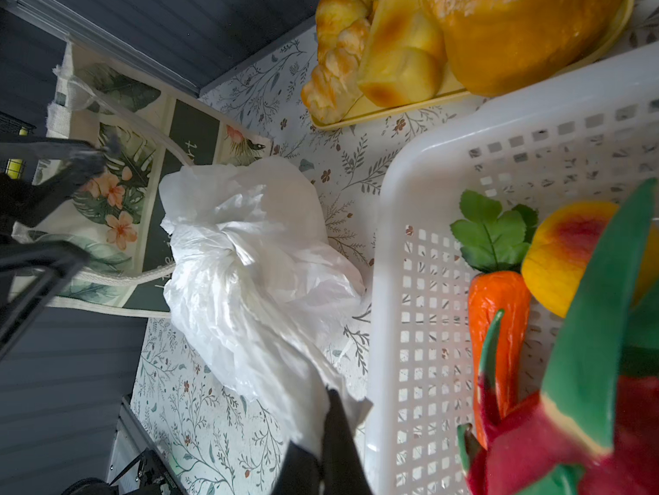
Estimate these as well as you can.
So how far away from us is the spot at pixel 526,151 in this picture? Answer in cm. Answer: 16.2 centimeters
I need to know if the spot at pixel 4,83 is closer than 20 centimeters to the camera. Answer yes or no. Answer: No
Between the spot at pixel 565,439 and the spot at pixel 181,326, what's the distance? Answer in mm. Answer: 198 millimeters
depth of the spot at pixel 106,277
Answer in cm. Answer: 30.9 centimeters
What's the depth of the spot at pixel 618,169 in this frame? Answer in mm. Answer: 159 millimeters
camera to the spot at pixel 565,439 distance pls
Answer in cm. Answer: 12.5 centimeters
